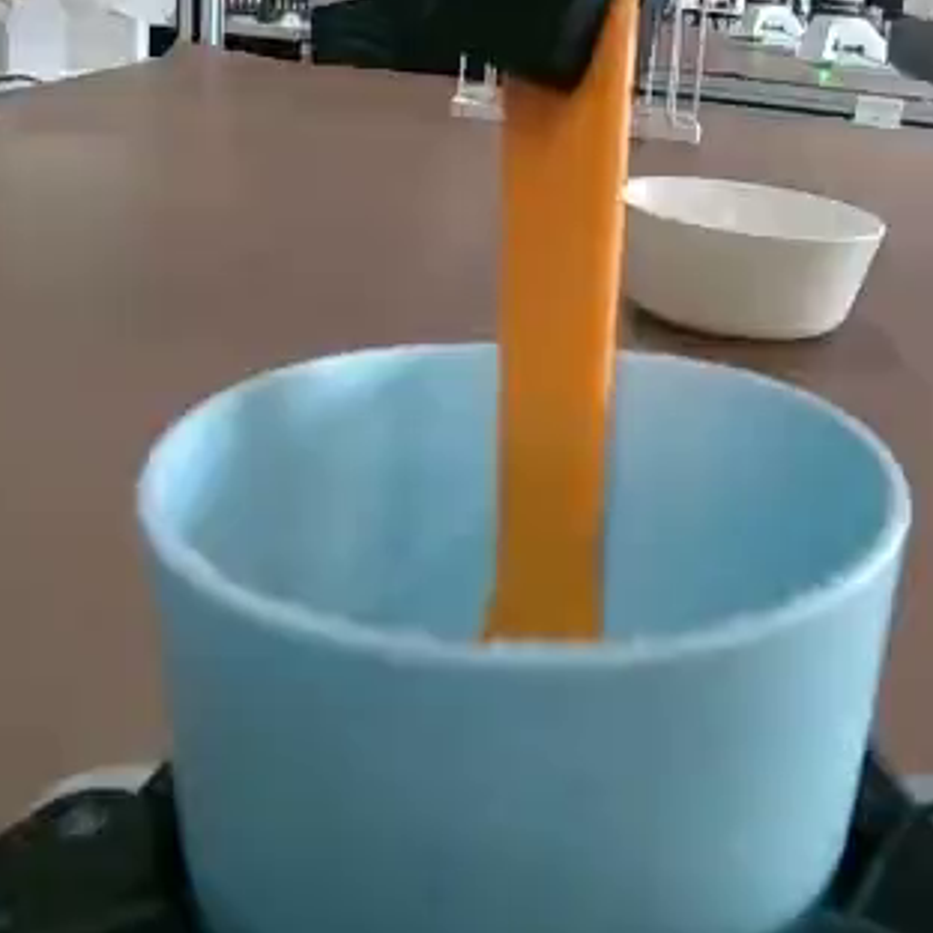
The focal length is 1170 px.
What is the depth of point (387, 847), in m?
0.079
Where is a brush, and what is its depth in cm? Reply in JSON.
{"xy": [563, 342], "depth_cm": 12.3}
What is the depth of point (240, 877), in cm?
8.8
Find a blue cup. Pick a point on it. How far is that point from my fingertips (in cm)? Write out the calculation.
Where the fingertips would meet: pixel (547, 689), depth ≈ 15.6 cm
Blue cup: pixel (518, 686), depth ≈ 7.5 cm
Ahead = object depth - fingertip depth = 7.5 - 15.6 = -8.1 cm
Right of the fingertips ≈ 0.2 cm
Down from the fingertips ≈ -2.7 cm
Straight-line distance = √(ahead² + right² + down²) = √((-8.1)² + 0.2² + (-2.7)²) = 8.5 cm
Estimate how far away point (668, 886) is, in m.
0.081
